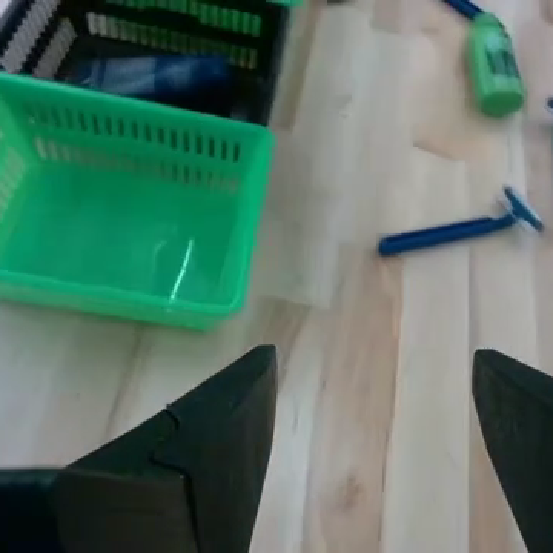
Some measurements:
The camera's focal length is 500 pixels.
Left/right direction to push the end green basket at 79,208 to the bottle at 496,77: right.
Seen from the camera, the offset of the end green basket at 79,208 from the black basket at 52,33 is 0.029 m right, 0.114 m down and 0.023 m back.
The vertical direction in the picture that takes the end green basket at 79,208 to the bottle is up.
